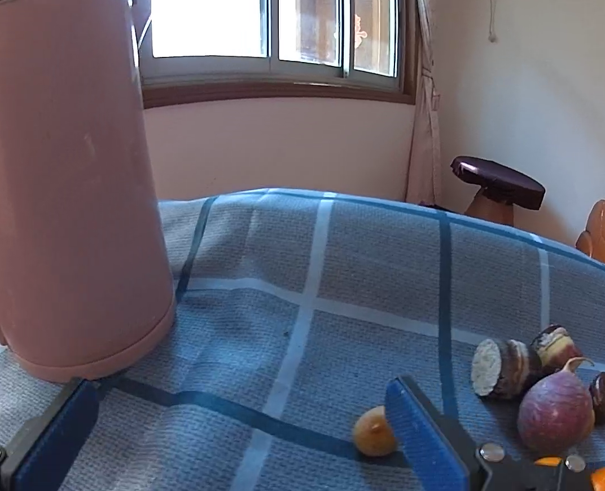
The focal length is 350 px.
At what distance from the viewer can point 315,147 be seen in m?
1.482

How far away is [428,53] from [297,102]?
1.232 metres

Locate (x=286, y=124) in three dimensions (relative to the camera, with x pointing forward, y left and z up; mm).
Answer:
(1301, 48, 474)

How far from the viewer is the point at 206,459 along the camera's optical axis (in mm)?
129

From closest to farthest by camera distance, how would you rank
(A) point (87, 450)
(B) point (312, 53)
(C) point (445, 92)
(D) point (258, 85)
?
(A) point (87, 450), (D) point (258, 85), (B) point (312, 53), (C) point (445, 92)

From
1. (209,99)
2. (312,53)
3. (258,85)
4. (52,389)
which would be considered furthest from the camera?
(312,53)

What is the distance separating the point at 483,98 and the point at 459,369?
7.918 feet

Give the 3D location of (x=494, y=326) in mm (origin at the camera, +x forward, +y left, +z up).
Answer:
(237, -154, -58)

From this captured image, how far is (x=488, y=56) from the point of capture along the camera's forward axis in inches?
73.10

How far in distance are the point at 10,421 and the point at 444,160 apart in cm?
263.9

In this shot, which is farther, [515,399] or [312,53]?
[312,53]

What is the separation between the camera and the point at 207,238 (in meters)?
0.280

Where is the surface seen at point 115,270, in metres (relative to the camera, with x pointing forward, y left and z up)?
(0.169, 0.102, -0.013)

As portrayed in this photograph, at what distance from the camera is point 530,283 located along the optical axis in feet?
0.825

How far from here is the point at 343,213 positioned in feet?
0.922

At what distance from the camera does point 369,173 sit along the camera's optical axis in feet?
6.239

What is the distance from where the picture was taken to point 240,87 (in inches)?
42.05

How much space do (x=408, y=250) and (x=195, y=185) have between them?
3.085 feet

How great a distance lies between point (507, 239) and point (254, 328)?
231mm

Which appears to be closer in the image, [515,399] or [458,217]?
[515,399]

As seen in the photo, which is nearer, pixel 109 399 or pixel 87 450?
pixel 87 450

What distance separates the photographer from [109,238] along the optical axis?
0.163 meters

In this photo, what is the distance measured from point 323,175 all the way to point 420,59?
118.8 centimetres
